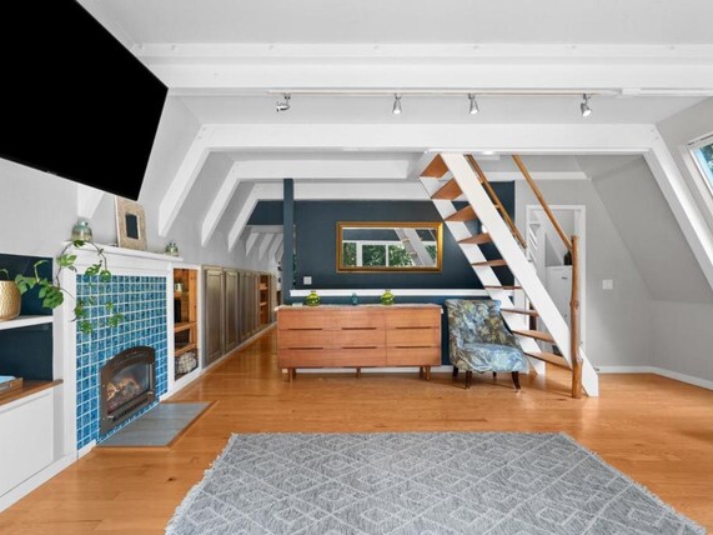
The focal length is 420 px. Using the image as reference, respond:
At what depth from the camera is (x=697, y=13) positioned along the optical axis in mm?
2472

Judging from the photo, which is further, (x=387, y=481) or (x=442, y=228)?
(x=442, y=228)

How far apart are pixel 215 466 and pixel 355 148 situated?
2.95 meters

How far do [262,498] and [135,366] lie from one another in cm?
194

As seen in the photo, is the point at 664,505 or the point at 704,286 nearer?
the point at 664,505

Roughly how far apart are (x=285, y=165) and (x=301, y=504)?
3925 mm

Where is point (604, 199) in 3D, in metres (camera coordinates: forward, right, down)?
(5.34, 3.12, -0.86)

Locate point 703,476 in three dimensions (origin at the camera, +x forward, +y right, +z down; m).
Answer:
(2.61, 2.12, 1.28)

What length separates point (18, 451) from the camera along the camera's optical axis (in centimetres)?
223

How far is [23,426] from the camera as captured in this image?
2272mm

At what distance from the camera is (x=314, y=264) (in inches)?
226

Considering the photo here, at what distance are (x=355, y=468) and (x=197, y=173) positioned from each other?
3084 mm

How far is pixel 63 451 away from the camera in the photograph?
2636 mm

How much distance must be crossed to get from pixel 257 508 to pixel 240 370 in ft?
11.2

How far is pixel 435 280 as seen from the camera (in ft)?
19.0

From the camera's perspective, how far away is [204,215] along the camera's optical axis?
529cm

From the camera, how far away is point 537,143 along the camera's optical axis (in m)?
4.10

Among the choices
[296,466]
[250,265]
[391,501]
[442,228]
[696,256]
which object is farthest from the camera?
[250,265]

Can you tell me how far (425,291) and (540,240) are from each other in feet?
8.77

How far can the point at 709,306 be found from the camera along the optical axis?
466 cm

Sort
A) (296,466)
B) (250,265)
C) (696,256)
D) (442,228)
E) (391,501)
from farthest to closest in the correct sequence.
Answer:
(250,265) > (442,228) > (696,256) > (296,466) > (391,501)

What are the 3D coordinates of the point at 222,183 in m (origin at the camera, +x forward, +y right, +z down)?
(5.22, -1.69, -1.07)

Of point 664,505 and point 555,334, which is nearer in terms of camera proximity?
point 664,505
